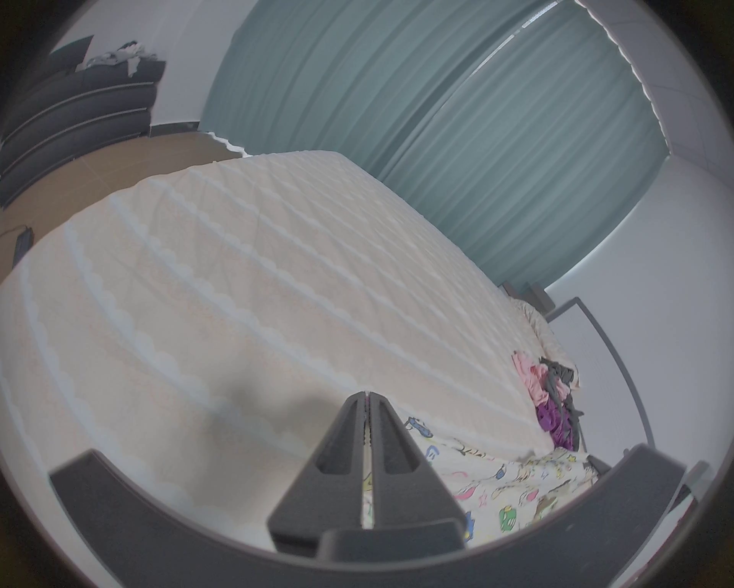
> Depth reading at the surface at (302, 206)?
35.9cm
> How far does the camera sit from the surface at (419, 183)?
119.8cm
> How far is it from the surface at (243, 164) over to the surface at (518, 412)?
86.0cm
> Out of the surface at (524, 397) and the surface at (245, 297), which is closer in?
the surface at (245, 297)
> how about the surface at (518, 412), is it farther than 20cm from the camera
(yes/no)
yes
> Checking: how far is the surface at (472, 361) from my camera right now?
37.2cm
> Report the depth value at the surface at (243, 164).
34.0cm
